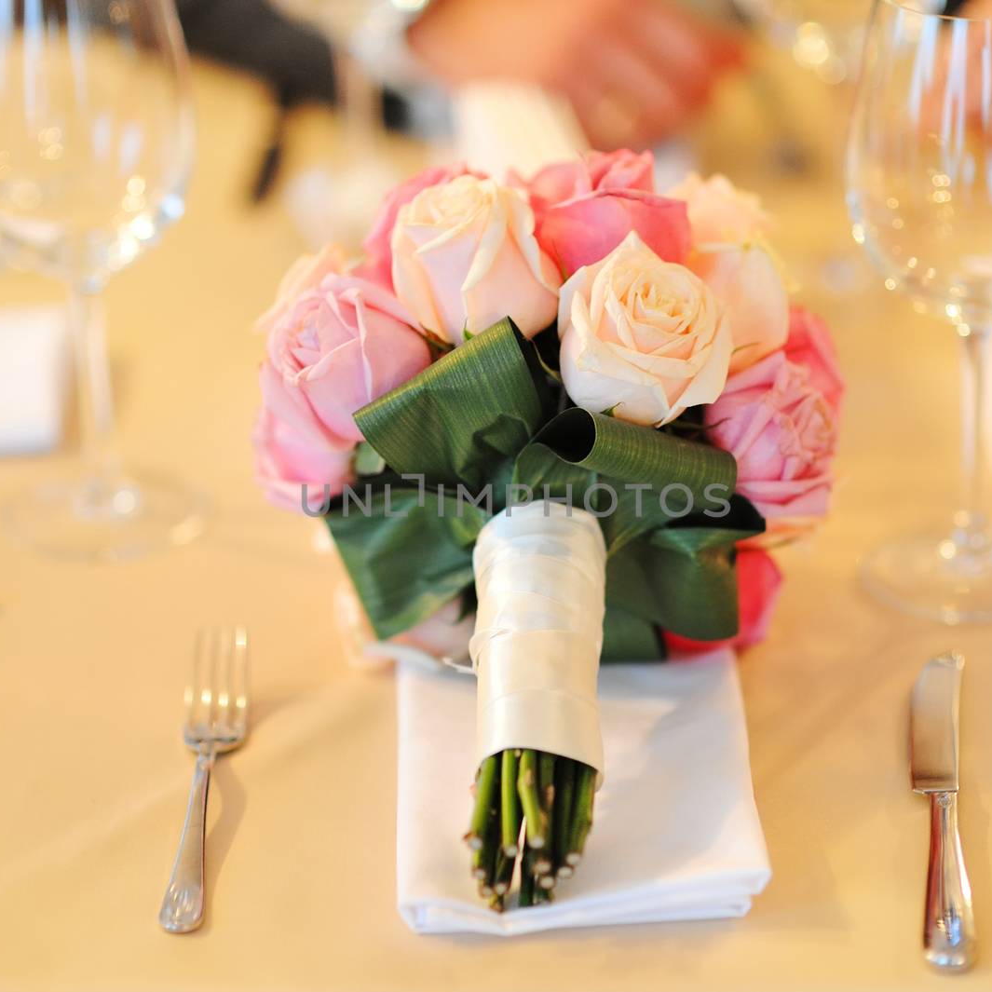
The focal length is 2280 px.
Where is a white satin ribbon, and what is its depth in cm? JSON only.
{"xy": [539, 633], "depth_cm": 78.1}
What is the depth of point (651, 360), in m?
0.781
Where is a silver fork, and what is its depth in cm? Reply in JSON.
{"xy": [206, 740], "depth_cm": 85.7}
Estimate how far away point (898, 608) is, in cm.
93.1
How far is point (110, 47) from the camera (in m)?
0.973
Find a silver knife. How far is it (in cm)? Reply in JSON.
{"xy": [944, 797], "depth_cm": 80.2}
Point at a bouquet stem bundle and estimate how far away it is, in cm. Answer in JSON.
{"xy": [527, 824], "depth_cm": 73.9}
